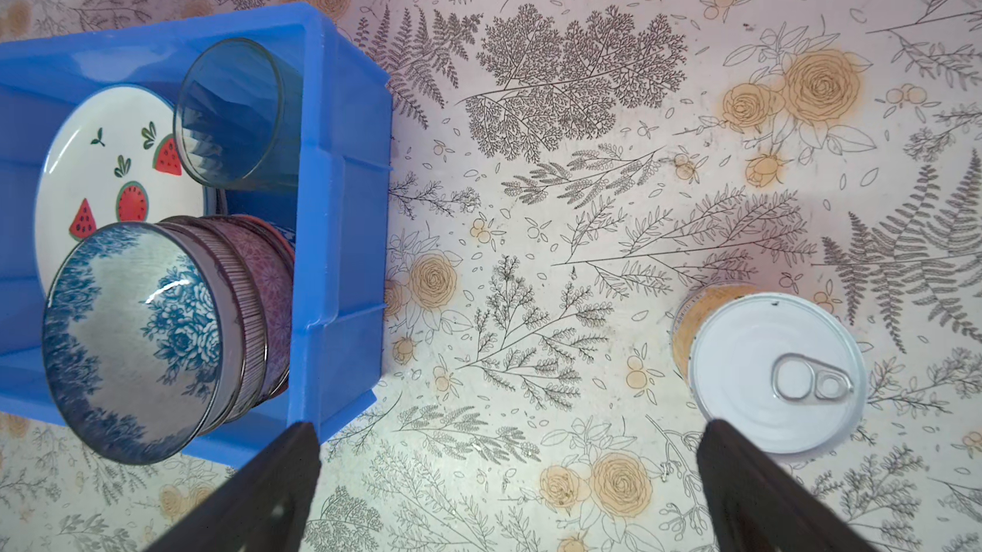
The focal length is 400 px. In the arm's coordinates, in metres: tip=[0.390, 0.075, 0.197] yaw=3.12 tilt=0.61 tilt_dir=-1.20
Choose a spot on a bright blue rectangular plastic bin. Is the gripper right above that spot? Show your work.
Bright blue rectangular plastic bin: at (153, 58)
Going straight down, the gripper lands at: (573, 324)
Offset right in the image ≈ -0.280 m
Offset up in the image ≈ 0.174 m
Image right, in the arm's axes = (cos(yaw), sin(yaw)) = (cos(3.12), sin(3.12)) = (-1.000, 0.022)
Image up, in the arm's axes = (-sin(yaw), cos(yaw)) = (-0.022, -1.000)
Move = offset right × image right + offset up × image up = -0.280 × (-1.000, 0.022) + 0.174 × (-0.022, -1.000) = (0.276, -0.180) m
Goal = tip + move = (0.390, 0.075) + (0.276, -0.180) = (0.666, -0.105) m
Length of the move = √(0.276² + (-0.180)²) = 0.330 m
Lined up (within 0.02 m)? 0.330 ≥ 0.02, so no
